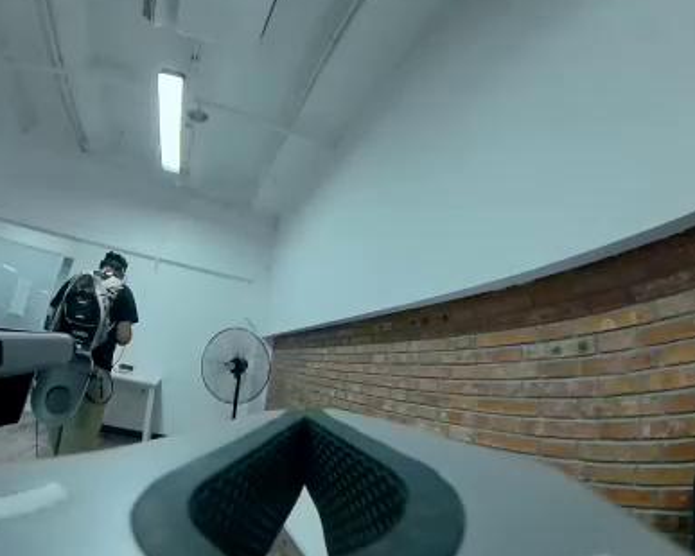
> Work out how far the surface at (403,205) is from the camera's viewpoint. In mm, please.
Its depth is about 1480 mm.
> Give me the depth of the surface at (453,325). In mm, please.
I'd say 1204 mm.
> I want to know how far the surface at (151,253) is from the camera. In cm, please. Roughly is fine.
That's 308 cm.
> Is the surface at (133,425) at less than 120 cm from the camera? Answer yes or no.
No.
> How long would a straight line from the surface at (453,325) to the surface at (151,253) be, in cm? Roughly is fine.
The distance is about 365 cm.
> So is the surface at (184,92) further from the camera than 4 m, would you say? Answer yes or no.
No.
